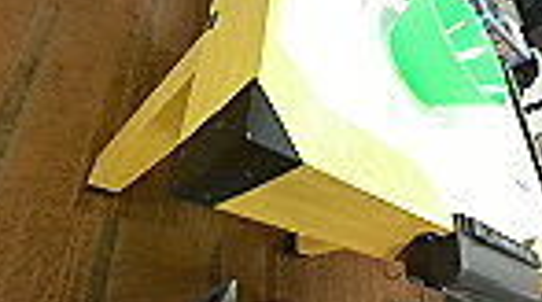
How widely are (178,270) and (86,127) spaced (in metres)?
0.477

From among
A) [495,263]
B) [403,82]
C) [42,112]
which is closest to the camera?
[495,263]

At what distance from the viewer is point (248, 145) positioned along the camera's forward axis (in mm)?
225

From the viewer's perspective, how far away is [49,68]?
94.4 cm

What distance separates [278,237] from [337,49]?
0.956 metres

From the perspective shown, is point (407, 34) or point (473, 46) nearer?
point (407, 34)

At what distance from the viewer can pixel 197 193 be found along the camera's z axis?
0.286m

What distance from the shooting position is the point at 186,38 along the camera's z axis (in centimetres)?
127.3

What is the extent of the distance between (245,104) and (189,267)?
85.7cm

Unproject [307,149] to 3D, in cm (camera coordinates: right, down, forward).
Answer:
(2.8, -0.1, 25.1)

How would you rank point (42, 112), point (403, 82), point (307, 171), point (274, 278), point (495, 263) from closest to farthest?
point (307, 171), point (495, 263), point (403, 82), point (42, 112), point (274, 278)

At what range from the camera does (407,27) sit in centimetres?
41.4

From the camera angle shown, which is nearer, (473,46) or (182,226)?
(473,46)

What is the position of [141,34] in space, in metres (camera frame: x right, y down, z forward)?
(-0.440, -0.397, 1.164)

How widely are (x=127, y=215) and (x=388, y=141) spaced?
79.3cm

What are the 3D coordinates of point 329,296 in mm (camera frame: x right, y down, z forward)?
(226, 559, 1266)

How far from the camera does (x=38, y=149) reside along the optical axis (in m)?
0.858

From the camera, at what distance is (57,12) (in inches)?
39.94

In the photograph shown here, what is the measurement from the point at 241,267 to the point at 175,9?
0.978m

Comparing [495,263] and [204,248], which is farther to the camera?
[204,248]

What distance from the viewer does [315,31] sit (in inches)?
13.53

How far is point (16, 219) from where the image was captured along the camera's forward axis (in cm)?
78.4

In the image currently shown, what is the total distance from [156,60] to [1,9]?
41.1 cm
